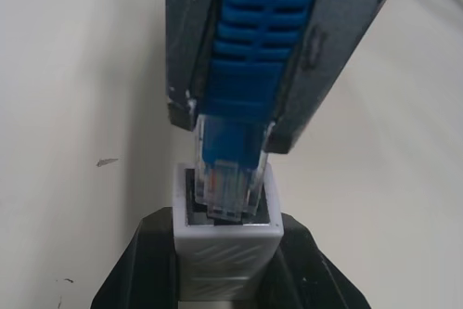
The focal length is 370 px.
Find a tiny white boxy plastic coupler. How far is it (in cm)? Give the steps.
Location: (227, 240)
Opposite edges: (173, 232), (283, 232)
Size in pixels = 283 - 173 = 110 px
Actual size ≈ 2.0 cm
Distance from the camera = focal length × actual size / size in pixels = 370 × 2.0 / 110 = 6.7 cm
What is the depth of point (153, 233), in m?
0.074
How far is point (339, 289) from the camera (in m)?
0.064
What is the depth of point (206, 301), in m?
0.090
